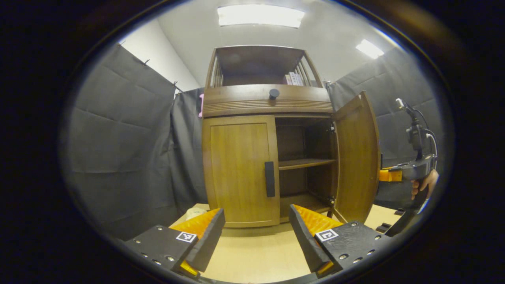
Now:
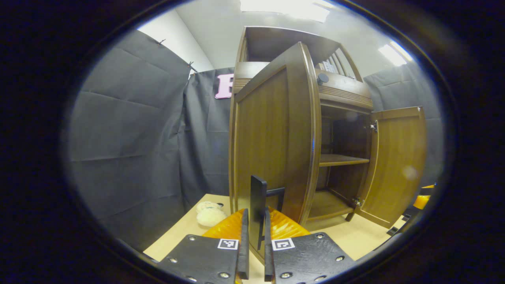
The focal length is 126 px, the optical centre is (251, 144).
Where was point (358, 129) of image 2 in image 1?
[322, 133]
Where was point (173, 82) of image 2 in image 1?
[159, 103]
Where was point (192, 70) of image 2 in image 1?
[177, 90]
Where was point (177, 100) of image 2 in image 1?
[165, 120]
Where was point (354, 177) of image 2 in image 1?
[327, 178]
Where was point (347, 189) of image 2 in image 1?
[323, 190]
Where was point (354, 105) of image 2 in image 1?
[311, 111]
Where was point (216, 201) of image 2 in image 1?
[204, 208]
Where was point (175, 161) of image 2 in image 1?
[167, 176]
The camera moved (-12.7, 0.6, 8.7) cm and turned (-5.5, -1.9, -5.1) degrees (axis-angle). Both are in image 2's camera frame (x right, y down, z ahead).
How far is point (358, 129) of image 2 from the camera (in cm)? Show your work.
Match in image 1: (322, 133)
Lens distortion: too large to triangulate
Estimated depth: about 46.3 cm
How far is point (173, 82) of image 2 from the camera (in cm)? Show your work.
Match in image 1: (159, 103)
Lens distortion: too large to triangulate
Estimated depth: about 78.8 cm
